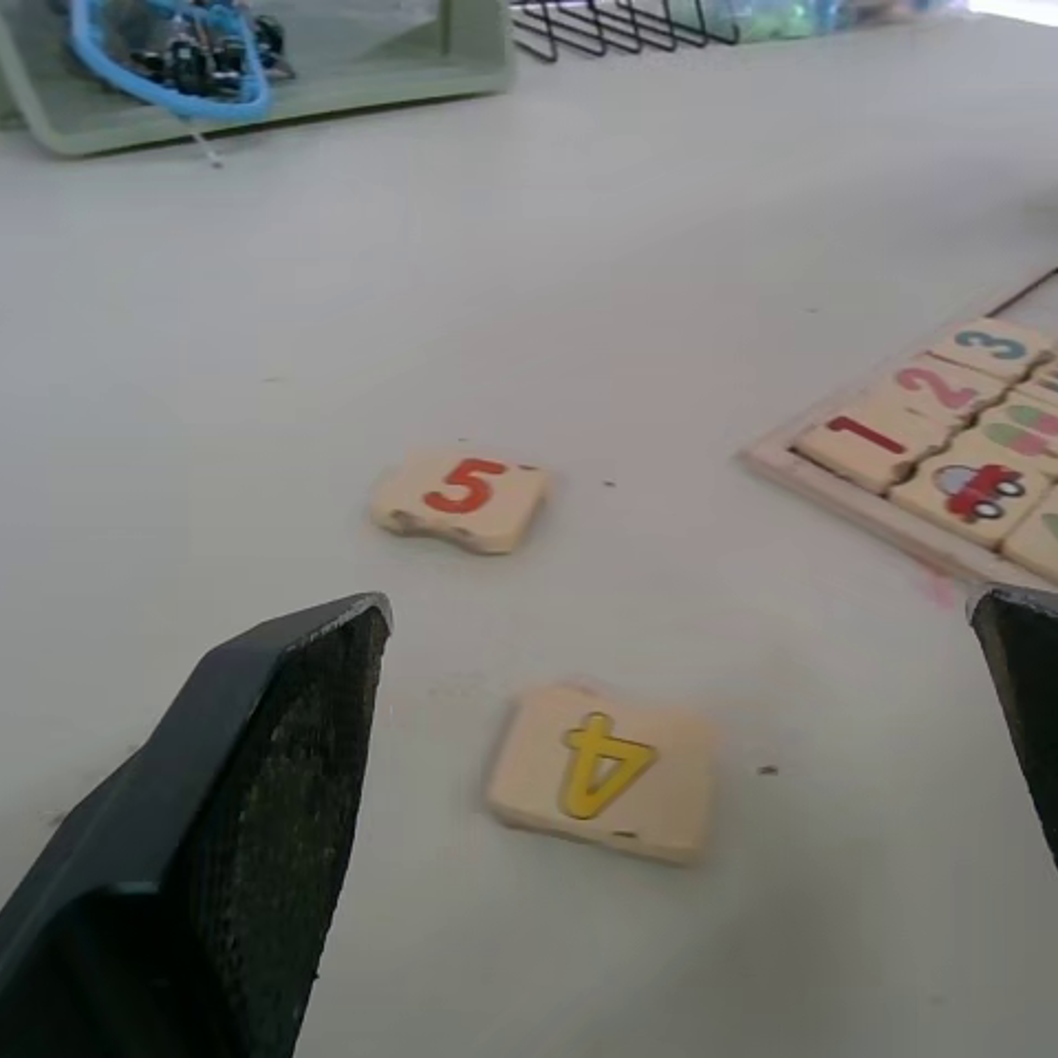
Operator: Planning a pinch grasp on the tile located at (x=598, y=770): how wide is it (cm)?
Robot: Best guess: 3.5 centimetres.
